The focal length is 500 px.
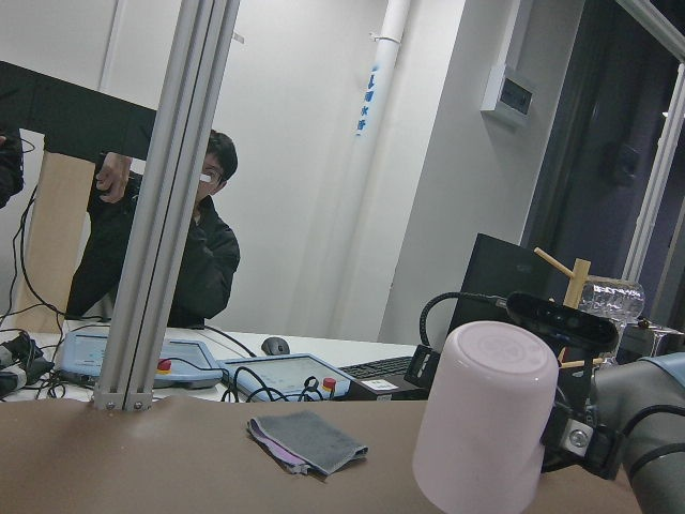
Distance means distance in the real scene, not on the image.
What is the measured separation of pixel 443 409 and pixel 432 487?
0.042 metres

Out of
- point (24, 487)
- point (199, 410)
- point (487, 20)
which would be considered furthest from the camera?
point (487, 20)

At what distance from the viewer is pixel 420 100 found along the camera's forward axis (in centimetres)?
258.1

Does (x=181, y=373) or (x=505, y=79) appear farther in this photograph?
(x=505, y=79)

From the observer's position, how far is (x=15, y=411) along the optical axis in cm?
56.0

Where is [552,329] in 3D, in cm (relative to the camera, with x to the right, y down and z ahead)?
(17.0, 5.6, 40.4)

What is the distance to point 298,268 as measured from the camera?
10.079 ft

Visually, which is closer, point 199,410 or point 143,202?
point 143,202

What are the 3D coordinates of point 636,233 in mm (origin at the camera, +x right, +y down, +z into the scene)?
(756, -67, 1281)

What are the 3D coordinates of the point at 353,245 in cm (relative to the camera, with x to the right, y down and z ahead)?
(6.1, -8.0, 282.0)

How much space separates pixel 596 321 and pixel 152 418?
52.2 cm

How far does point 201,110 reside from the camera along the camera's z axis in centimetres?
60.7

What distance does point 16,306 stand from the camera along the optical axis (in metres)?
1.070

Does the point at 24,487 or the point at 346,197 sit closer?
the point at 24,487

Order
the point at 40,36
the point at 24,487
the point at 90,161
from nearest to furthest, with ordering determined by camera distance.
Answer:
the point at 24,487 < the point at 90,161 < the point at 40,36

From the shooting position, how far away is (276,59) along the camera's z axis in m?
2.696

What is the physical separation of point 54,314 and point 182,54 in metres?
0.787

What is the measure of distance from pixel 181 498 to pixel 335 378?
28.02 inches

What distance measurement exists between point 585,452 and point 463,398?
76 mm

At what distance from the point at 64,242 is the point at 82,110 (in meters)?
0.289

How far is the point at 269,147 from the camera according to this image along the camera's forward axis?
2.788 m

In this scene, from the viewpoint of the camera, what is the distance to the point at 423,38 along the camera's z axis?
261.7 centimetres

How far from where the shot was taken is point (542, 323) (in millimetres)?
408
